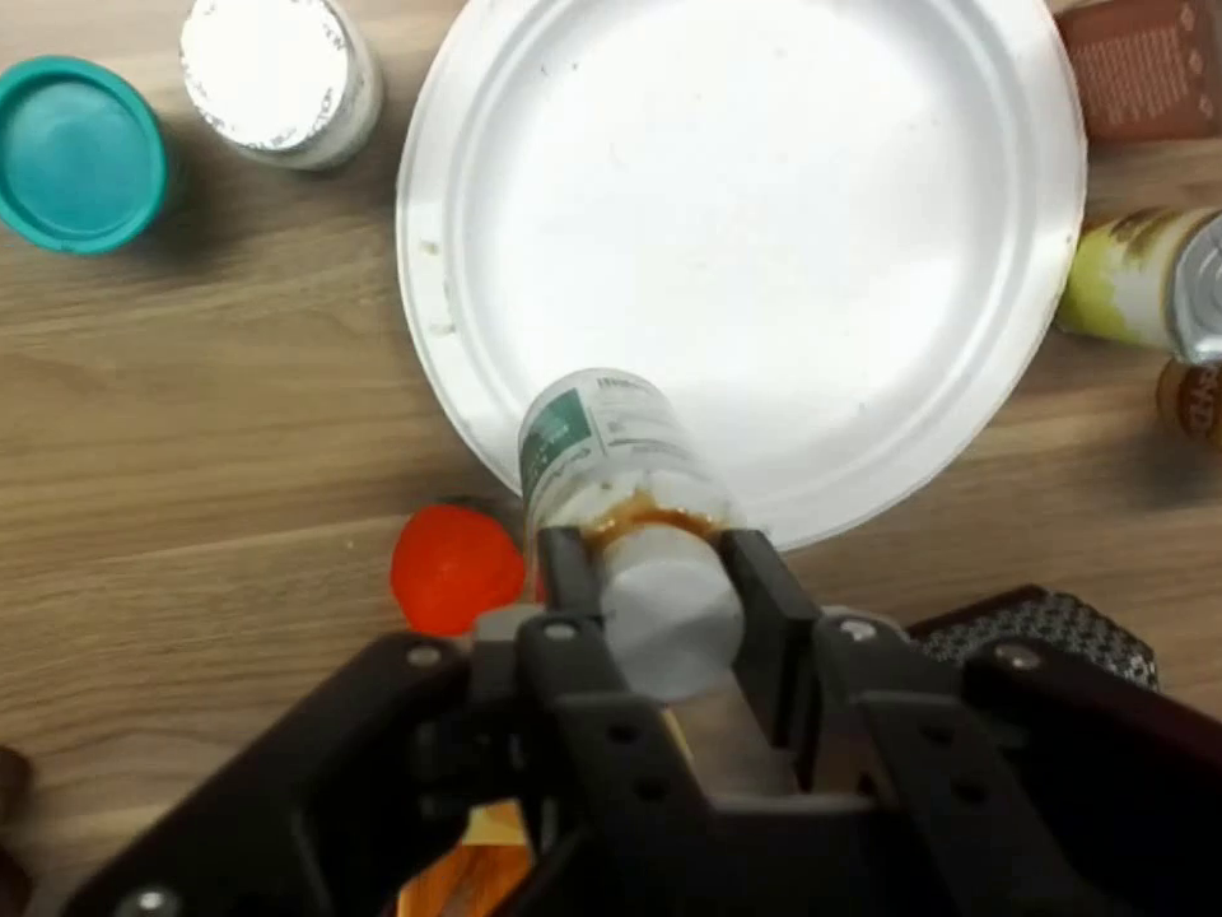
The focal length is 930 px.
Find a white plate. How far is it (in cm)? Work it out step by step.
Pixel: (750, 242)
Endpoints: (397, 274), (1067, 274)
Apparent size = 1067 - 397 = 670 px
Real size: about 21.9 cm
Distance from the camera = focal length * real size / apparent size = 930 * 21.9 / 670 = 30.4 cm
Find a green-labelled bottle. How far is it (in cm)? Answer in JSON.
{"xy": [602, 440], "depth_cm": 18.8}
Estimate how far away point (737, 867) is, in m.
0.078
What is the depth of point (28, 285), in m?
0.312
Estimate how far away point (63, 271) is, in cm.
31.2
